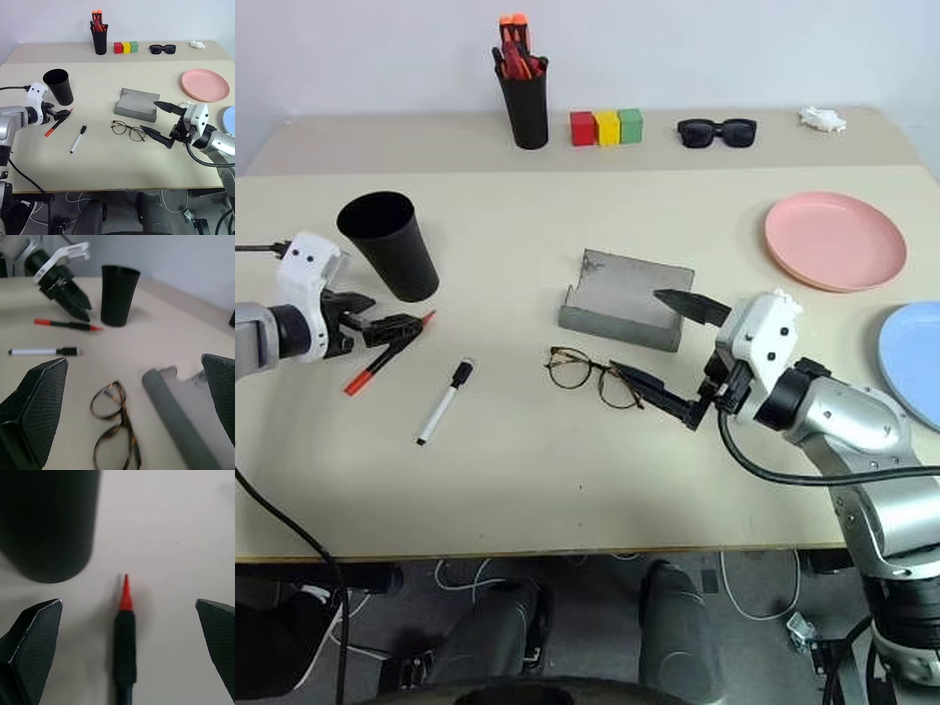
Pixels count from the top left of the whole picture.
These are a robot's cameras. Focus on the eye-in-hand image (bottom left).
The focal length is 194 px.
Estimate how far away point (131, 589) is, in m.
0.139
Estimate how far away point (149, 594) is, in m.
0.139
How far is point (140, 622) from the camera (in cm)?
13.1
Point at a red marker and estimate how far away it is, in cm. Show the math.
Position in the image: (125, 631)
Edges: (113, 639), (135, 639)
Apparent size = 135 - 113 = 22 px
Actual size ≈ 1.4 cm
Distance from the camera = focal length * actual size / apparent size = 194 * 1.4 / 22 = 12.3 cm
